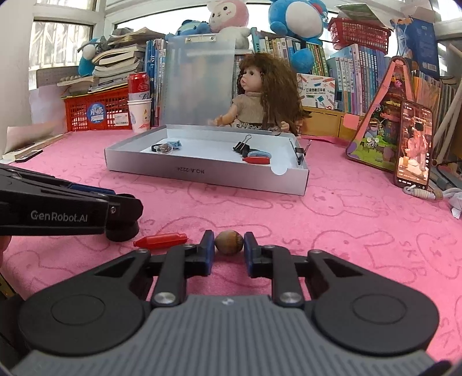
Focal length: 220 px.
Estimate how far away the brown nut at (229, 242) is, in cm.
16.1
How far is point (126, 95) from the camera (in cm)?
60.3
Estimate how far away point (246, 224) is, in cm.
20.5
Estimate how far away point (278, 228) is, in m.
0.201
